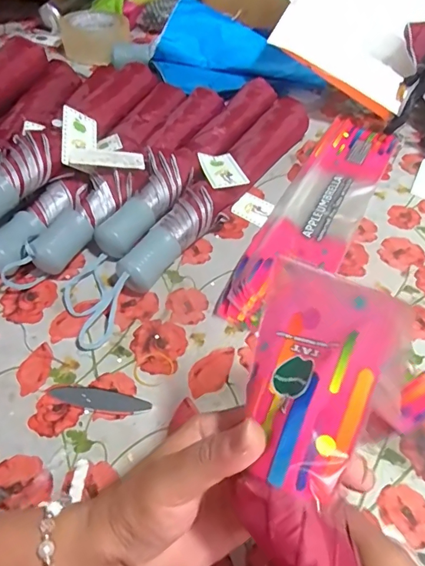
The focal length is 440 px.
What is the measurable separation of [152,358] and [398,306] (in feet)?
0.770

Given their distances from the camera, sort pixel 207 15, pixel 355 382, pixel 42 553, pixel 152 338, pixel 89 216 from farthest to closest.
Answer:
pixel 207 15 > pixel 89 216 > pixel 152 338 > pixel 42 553 > pixel 355 382

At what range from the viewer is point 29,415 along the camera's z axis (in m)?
0.337

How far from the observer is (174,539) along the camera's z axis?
21.9cm

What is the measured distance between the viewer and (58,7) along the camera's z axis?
787 millimetres

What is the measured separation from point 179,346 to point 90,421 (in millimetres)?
94

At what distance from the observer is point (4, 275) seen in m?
0.403

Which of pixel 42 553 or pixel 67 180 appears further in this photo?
pixel 67 180

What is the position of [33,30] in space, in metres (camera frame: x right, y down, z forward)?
(-0.314, -0.443, 0.771)

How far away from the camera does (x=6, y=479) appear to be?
1.010 ft

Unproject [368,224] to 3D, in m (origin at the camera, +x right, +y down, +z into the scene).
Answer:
(0.175, -0.065, 0.490)

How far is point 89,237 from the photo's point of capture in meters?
0.430

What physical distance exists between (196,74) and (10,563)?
2.022ft

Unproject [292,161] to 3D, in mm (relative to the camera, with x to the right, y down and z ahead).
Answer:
(103, -156, 564)

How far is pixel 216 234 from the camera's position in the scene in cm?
47.0

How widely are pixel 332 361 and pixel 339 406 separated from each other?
19 mm

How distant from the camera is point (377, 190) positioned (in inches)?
20.70

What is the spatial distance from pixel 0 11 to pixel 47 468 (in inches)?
33.03

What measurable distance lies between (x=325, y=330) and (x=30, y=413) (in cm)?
24.9

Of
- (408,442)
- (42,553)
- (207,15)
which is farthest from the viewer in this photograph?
(207,15)

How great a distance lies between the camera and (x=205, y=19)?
642mm

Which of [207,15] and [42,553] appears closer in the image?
[42,553]

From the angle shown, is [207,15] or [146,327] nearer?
[146,327]
